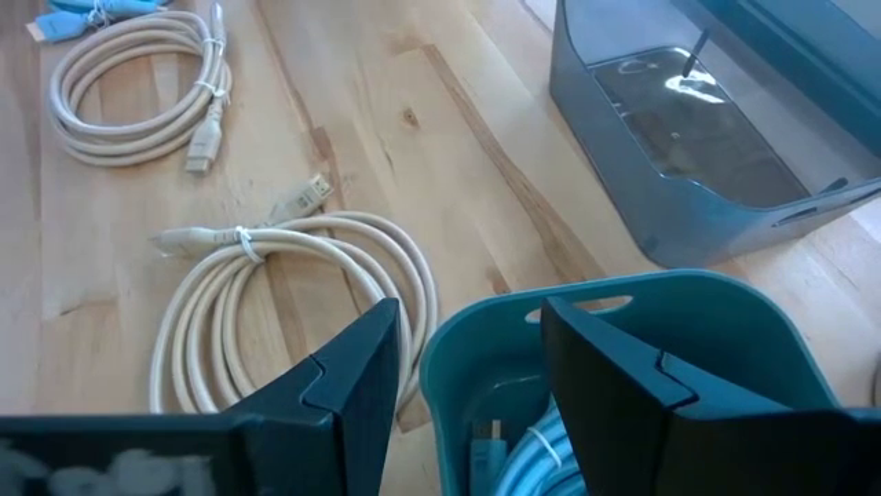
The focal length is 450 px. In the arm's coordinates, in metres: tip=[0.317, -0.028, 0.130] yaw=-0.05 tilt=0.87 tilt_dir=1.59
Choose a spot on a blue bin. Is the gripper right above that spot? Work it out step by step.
Blue bin: pixel (716, 320)
Where the gripper would land: (482, 414)
Offset right in the picture ~ 0.104 m
Offset up in the picture ~ 0.031 m
Picture right, in the arm's axes = (cos(yaw), sin(yaw)) = (cos(-0.05), sin(-0.05)) = (0.999, -0.050)
Picture up, in the arm's axes = (-sin(yaw), cos(yaw)) = (0.050, 0.999)
Move = offset right * picture right + offset up * picture up = 0.104 * (0.999, -0.050) + 0.031 * (0.050, 0.999) = (0.105, 0.026) m
Goal = tip + move = (0.317, -0.028) + (0.105, 0.026) = (0.422, -0.002) m
Distance to move = sqrt(0.105**2 + 0.026**2) = 0.108 m
Lined up (within 0.02 m)? 0.108 >= 0.02, so no
